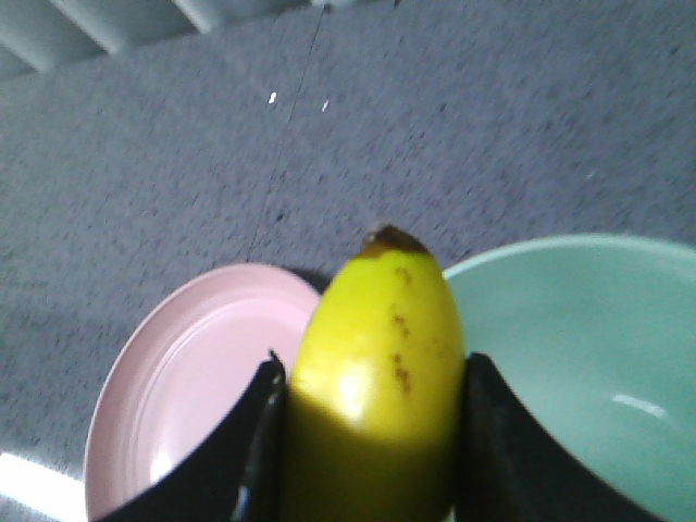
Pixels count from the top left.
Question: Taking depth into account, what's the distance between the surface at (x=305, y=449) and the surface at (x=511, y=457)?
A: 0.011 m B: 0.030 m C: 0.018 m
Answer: B: 0.030 m

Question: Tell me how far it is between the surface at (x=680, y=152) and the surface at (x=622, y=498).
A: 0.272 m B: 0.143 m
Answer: A: 0.272 m

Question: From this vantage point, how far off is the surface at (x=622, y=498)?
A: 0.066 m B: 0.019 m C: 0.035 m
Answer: A: 0.066 m

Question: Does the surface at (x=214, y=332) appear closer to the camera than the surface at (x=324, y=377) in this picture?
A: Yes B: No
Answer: B: No

